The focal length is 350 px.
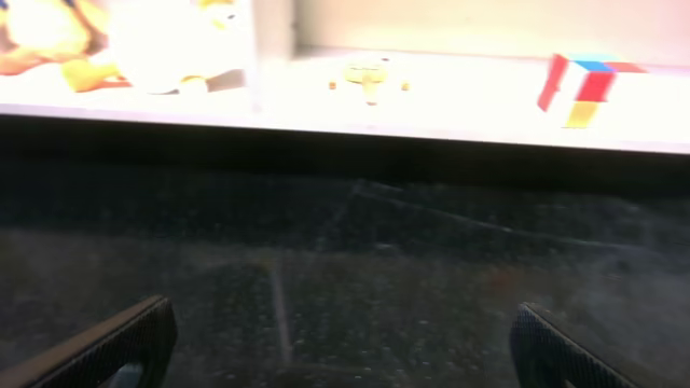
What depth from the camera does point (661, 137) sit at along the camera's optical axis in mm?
304

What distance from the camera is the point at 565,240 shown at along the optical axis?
313 mm

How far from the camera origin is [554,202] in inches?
13.99

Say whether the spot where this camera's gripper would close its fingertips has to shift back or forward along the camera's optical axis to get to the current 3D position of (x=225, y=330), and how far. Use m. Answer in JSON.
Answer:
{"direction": "forward", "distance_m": 0.140}

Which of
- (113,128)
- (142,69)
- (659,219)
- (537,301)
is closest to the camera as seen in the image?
(537,301)

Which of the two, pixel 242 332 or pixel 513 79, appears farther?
pixel 513 79

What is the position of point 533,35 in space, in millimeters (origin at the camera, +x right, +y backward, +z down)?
(226, -417, -193)

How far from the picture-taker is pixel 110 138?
1.391 ft

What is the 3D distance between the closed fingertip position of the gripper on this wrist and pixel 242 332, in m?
0.167

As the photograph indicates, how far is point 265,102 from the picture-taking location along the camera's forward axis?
0.307 metres

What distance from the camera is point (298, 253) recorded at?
0.966 ft

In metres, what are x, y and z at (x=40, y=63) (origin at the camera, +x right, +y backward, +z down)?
(-0.315, -0.364, -0.140)

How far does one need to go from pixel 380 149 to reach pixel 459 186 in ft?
0.341

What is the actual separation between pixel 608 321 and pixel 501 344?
0.086m

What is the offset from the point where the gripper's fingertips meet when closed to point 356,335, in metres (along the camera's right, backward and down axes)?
(0.009, -0.140, 0.064)

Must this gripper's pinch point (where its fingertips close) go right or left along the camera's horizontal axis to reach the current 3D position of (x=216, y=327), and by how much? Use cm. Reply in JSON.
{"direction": "left", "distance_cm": 8.7}

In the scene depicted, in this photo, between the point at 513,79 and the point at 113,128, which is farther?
the point at 113,128

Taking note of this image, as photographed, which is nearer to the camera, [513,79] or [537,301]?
[537,301]

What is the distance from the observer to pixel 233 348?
22.9 centimetres

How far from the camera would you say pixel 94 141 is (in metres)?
0.419

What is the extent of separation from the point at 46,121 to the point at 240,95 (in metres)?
0.317

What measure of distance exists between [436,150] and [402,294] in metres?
0.213

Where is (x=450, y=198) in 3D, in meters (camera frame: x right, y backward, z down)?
(0.107, -0.354, 0.001)

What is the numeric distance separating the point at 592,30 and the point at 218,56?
420mm

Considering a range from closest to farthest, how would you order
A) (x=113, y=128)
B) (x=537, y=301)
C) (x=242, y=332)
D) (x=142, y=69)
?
(x=242, y=332)
(x=537, y=301)
(x=142, y=69)
(x=113, y=128)

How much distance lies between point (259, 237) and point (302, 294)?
0.072 metres

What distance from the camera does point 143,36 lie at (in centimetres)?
29.8
